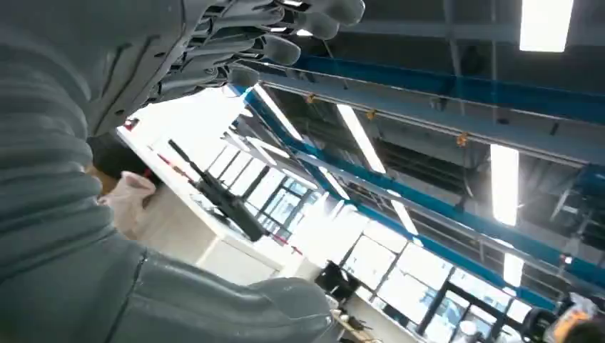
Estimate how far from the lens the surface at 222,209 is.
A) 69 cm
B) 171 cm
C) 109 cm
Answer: A
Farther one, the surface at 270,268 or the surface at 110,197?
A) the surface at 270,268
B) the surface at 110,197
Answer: B
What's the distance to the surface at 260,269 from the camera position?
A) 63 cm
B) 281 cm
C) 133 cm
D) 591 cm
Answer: A
